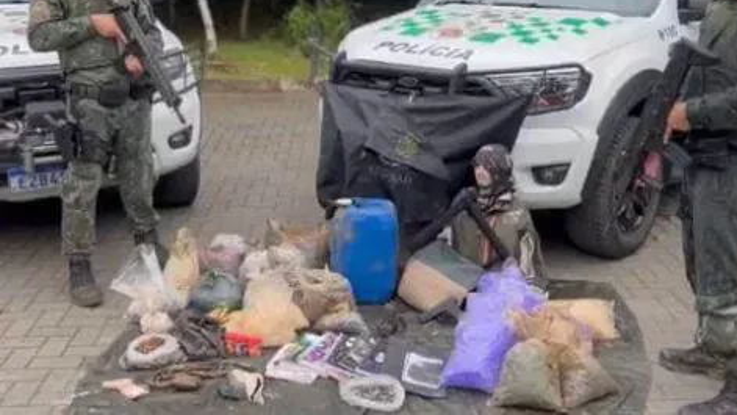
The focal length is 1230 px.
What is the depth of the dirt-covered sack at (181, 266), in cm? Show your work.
Edge pixels: (192, 230), (174, 298)
Actual size ≈ 33.7 cm
Apparent size = sqrt((192 - 174)^2 + (298 - 230)^2) = 70 px
Depth = focal length * actual size / apparent size = 1230 * 33.7 / 70 = 592.2 cm
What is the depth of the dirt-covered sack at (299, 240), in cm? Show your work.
Edge pixels: (264, 241), (329, 241)
Actual size ≈ 31.7 cm
Apparent size = 329 - 264 = 65 px
Depth = focal length * actual size / apparent size = 1230 * 31.7 / 65 = 599.9 cm
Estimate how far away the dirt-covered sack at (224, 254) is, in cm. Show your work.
Edge pixels: (200, 251), (248, 250)
Actual size ≈ 23.9 cm
Apparent size = sqrt((248 - 200)^2 + (251 - 250)^2) = 48 px
Depth = focal length * actual size / apparent size = 1230 * 23.9 / 48 = 612.4 cm
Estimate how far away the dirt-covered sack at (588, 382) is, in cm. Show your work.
Edge pixels: (569, 347), (569, 410)
Actual size ≈ 24.5 cm
Apparent size = 410 - 347 = 63 px
Depth = focal length * actual size / apparent size = 1230 * 24.5 / 63 = 478.3 cm
